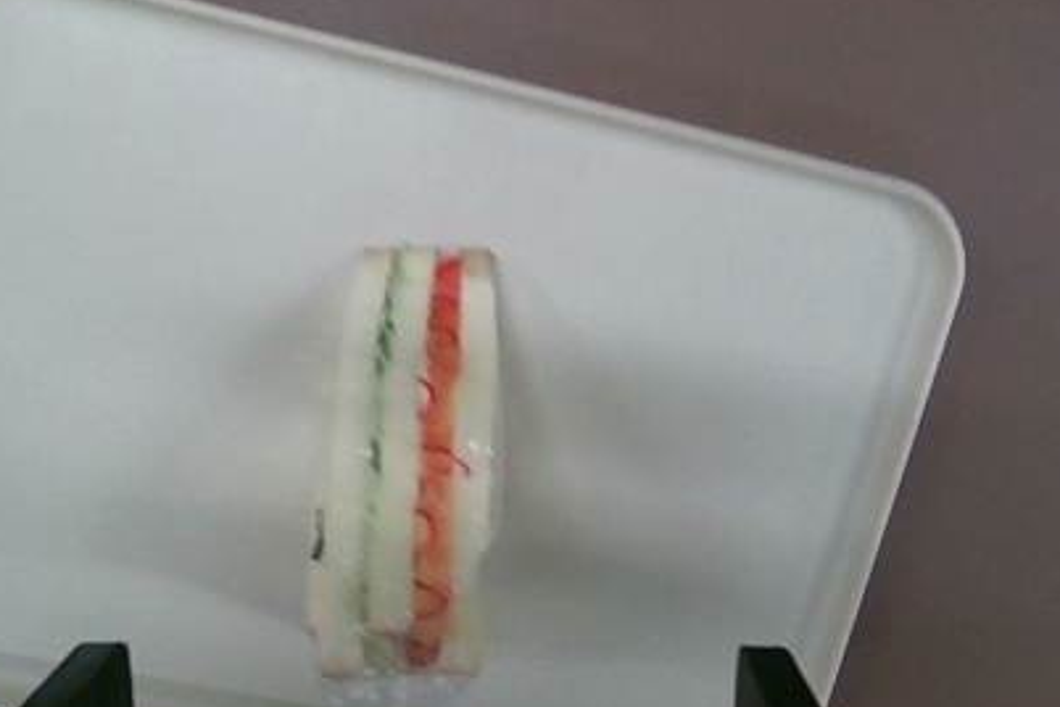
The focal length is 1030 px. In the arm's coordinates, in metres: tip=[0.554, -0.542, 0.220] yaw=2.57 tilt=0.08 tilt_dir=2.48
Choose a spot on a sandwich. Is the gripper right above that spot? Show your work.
Sandwich: at (415, 478)
Going straight down, the gripper lands at: (434, 417)
Offset right in the image ≈ -0.006 m
Offset up in the image ≈ -0.017 m
Image right, in the arm's axes = (cos(yaw), sin(yaw)) = (cos(2.57), sin(2.57)) = (-0.841, 0.541)
Image up, in the arm's axes = (-sin(yaw), cos(yaw)) = (-0.541, -0.841)
Move = offset right × image right + offset up × image up = -0.006 × (-0.841, 0.541) + (-0.017) × (-0.541, -0.841) = (0.014, 0.011) m
Goal = tip + move = (0.554, -0.542) + (0.014, 0.011) = (0.568, -0.531) m
Length of the move = √(0.014² + 0.011²) = 0.018 m
Lined up (within 0.02 m)? 0.018 < 0.02, so yes
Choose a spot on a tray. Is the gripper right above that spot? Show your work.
Tray: at (64, 267)
Going straight down, the gripper lands at: (434, 417)
Offset right in the image ≈ -0.127 m
Offset up in the image ≈ 0.042 m
Image right, in the arm's axes = (cos(yaw), sin(yaw)) = (cos(2.57), sin(2.57)) = (-0.841, 0.541)
Image up, in the arm's axes = (-sin(yaw), cos(yaw)) = (-0.541, -0.841)
Move = offset right × image right + offset up × image up = -0.127 × (-0.841, 0.541) + 0.042 × (-0.541, -0.841) = (0.084, -0.104) m
Goal = tip + move = (0.554, -0.542) + (0.084, -0.104) = (0.638, -0.646) m
Length of the move = √(0.084² + (-0.104)²) = 0.134 m
Lined up (within 0.02 m)? 0.134 ≥ 0.02, so no
